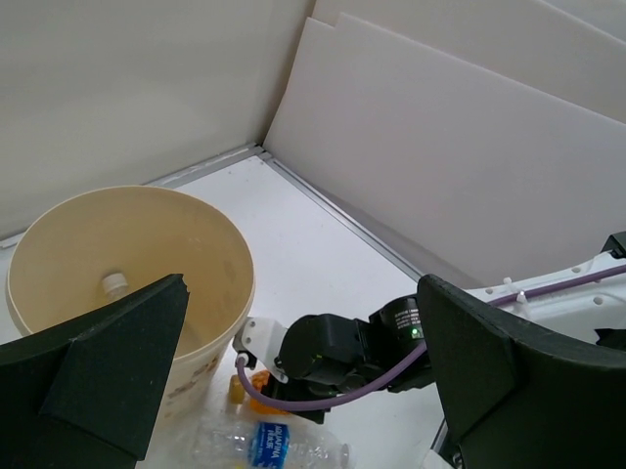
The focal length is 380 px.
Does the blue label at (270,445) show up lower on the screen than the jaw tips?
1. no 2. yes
2

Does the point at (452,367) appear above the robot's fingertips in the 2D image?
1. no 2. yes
1

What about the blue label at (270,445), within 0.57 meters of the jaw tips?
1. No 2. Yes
2

